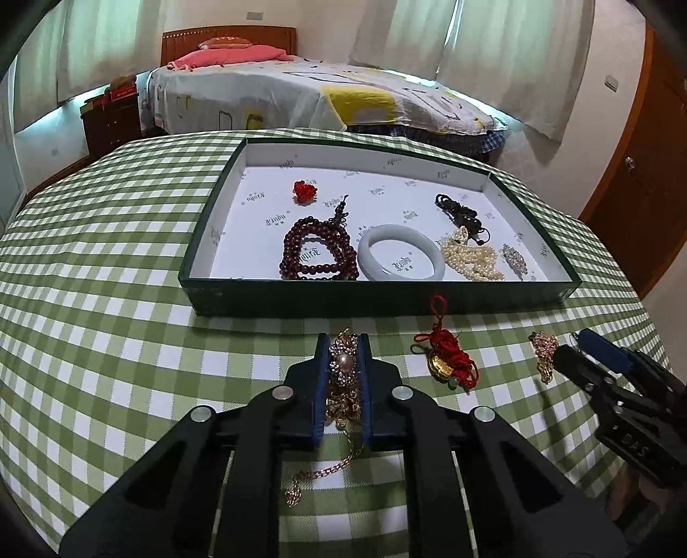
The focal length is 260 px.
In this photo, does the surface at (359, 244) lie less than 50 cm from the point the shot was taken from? yes
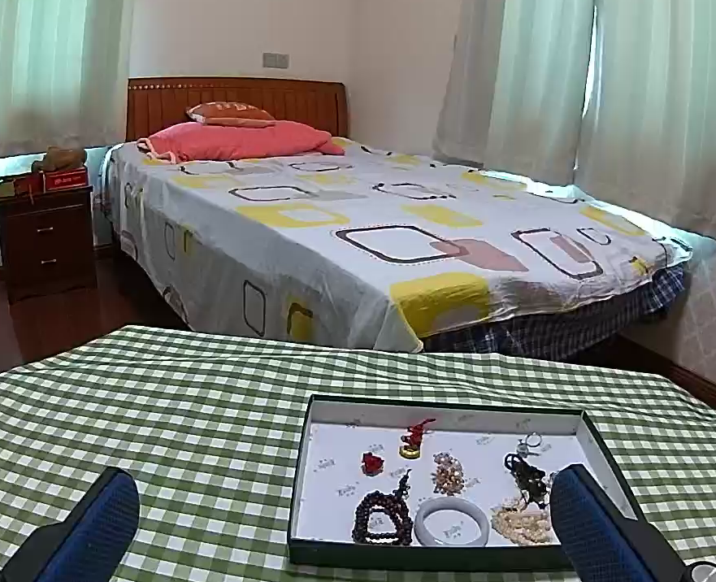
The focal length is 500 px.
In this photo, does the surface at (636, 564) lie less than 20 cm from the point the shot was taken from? yes
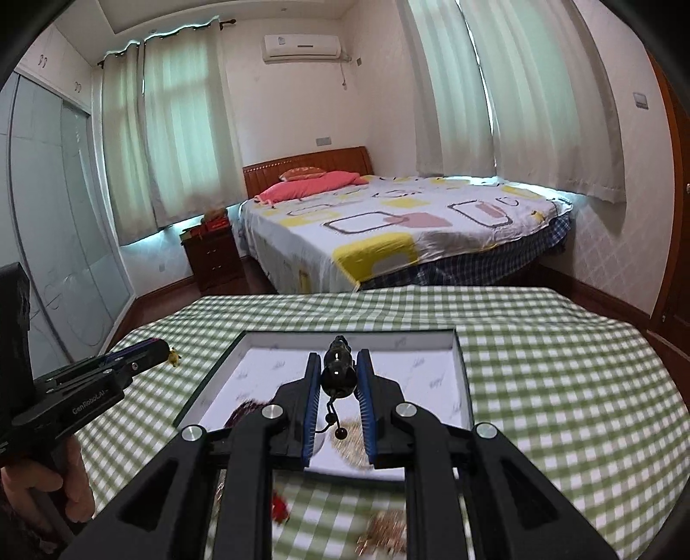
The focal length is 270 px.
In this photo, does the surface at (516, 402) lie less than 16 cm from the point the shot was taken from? no
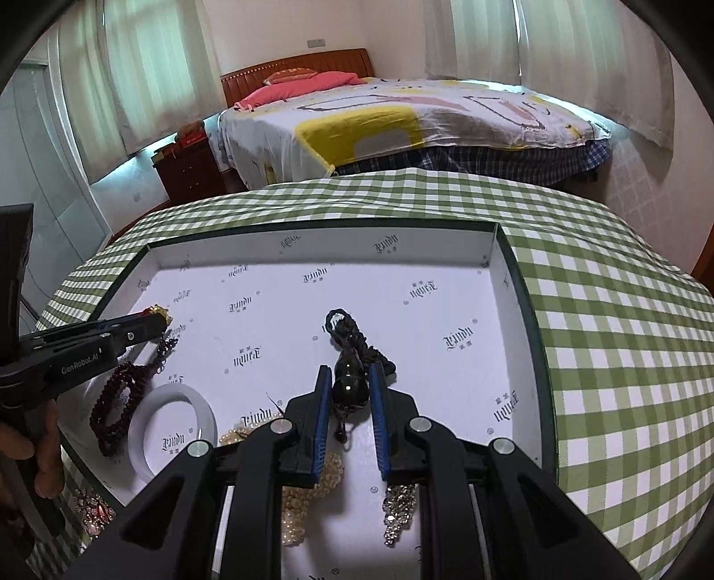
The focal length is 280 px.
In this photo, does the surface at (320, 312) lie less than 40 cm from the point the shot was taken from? yes
